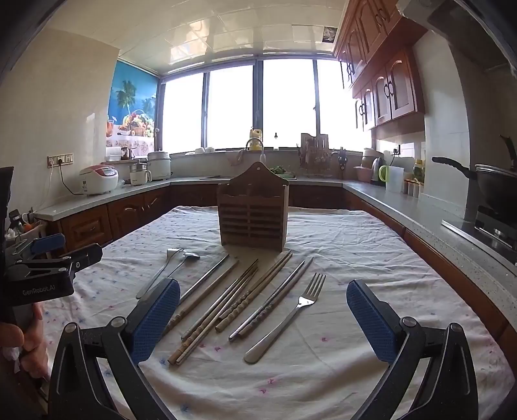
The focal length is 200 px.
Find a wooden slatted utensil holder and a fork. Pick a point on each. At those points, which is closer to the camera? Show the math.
Wooden slatted utensil holder: pixel (254, 202), depth ~ 40.2 cm
Fork: pixel (311, 293), depth ~ 27.3 cm
Compare the depths: 27.3 < 40.2
Answer: fork
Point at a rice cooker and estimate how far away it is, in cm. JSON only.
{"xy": [97, 178], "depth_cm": 98.9}
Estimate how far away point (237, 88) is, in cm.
195.8
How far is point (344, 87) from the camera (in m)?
1.52
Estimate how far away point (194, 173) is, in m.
2.12
